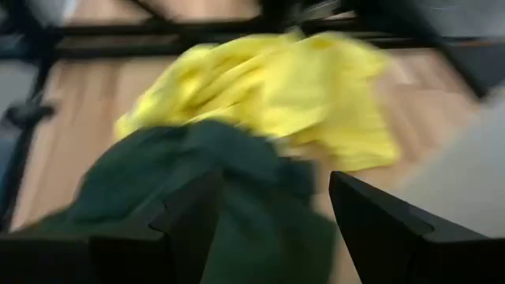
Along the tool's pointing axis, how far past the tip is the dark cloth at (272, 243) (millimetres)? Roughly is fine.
107 mm
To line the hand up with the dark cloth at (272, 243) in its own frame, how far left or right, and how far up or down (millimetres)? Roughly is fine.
right 10 mm, then down 127 mm
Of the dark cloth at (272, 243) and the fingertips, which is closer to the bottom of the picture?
the dark cloth at (272, 243)
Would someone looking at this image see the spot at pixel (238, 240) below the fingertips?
yes
